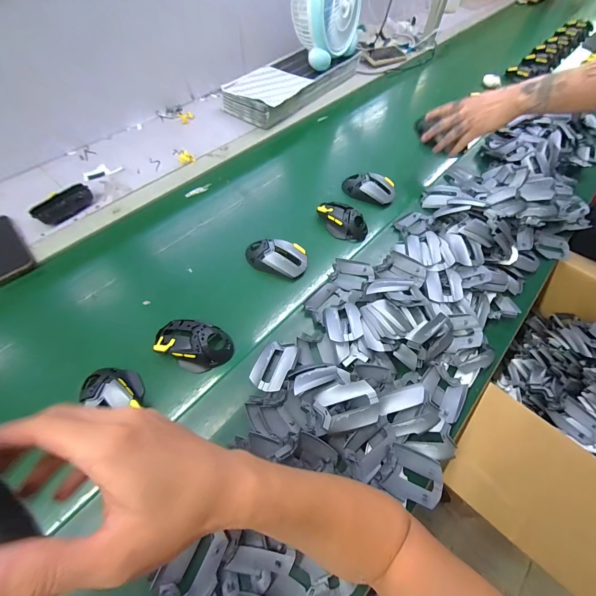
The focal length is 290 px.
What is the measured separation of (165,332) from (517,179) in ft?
2.507

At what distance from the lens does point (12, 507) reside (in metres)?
0.183

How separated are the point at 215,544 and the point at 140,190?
0.651 metres

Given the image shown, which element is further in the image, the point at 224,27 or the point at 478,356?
the point at 224,27

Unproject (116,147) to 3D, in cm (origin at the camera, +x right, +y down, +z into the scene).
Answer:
(-44.1, -36.6, 69.6)

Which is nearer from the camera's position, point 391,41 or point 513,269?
point 513,269

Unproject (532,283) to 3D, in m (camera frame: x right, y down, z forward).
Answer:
(0.452, -0.029, 0.553)

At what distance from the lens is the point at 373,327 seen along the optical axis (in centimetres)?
44.8

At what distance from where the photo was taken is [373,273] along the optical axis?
528 millimetres

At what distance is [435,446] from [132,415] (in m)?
0.378

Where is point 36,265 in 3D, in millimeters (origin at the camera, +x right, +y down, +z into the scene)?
(-467, -57, 512)

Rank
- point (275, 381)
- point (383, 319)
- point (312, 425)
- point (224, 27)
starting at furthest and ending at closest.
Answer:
1. point (224, 27)
2. point (383, 319)
3. point (275, 381)
4. point (312, 425)

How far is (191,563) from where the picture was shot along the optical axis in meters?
0.316

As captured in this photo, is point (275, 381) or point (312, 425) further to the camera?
point (275, 381)

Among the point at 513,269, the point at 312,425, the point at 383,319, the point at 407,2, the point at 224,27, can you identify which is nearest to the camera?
the point at 312,425

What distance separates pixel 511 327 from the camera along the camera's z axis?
501 millimetres

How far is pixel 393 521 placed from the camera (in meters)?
0.262

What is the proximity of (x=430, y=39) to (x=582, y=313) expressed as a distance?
1042 millimetres

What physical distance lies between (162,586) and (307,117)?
100.5 centimetres

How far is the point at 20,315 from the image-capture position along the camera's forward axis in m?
0.546

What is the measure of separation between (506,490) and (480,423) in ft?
0.324

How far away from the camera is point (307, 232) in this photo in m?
1.059

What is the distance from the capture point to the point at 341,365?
1.437 feet
